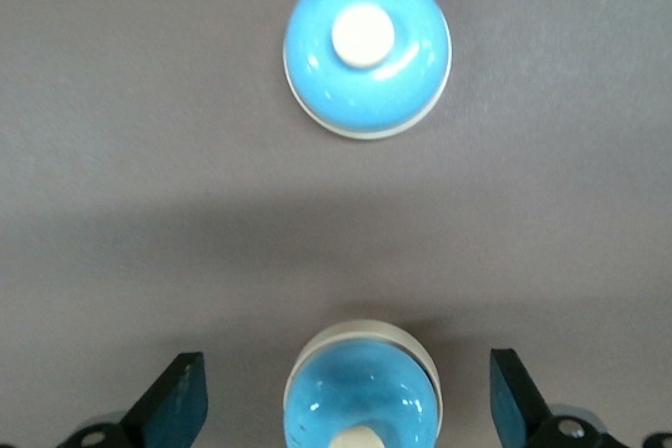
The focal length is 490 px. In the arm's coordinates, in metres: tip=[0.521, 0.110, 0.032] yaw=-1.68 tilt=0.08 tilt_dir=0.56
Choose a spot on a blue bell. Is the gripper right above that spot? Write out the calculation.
Blue bell: at (362, 407)
Spot straight below the gripper: (352, 341)
Offset right in the picture ~ 0.005 m
Offset up in the picture ~ -0.016 m
Picture right, in the arm's axes = (cos(yaw), sin(yaw)) = (cos(-1.68), sin(-1.68)) = (-0.109, -0.994)
Picture up, in the arm's axes = (-sin(yaw), cos(yaw)) = (0.994, -0.109)
Move = offset right * picture right + offset up * picture up = 0.005 * (-0.109, -0.994) + (-0.016) * (0.994, -0.109) = (-0.016, -0.003) m
Goal = tip + move = (0.521, 0.110) + (-0.016, -0.003) = (0.505, 0.107) m
Distance to move = sqrt((-0.016)**2 + (-0.003)**2) = 0.016 m
Lined up (within 0.02 m)? 0.016 < 0.02, so yes
